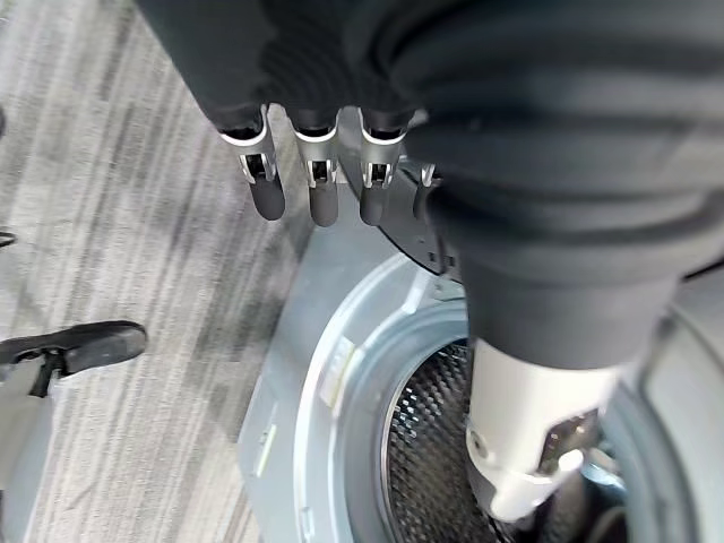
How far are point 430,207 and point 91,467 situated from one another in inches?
28.20

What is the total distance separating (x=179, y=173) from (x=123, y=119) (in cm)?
8.6

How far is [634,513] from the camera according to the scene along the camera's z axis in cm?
21.1

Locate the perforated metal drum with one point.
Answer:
(436, 454)

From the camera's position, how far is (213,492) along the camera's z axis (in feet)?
2.200

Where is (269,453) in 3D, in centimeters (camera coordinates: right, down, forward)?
(-15.5, 24.9, 54.6)

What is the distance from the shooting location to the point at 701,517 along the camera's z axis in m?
0.187

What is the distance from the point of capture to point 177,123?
0.485 metres

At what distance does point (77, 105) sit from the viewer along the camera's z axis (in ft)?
1.408

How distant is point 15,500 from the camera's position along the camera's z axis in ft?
0.987

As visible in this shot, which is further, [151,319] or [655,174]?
[151,319]

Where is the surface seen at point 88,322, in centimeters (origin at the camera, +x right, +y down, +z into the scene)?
(-39.6, 4.4, 49.7)

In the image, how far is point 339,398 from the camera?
0.463 metres

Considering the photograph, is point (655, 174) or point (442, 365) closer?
point (655, 174)

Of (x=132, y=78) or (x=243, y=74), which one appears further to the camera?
(x=132, y=78)

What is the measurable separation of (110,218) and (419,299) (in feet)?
1.398

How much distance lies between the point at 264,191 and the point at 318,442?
0.397m

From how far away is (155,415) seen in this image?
578 millimetres
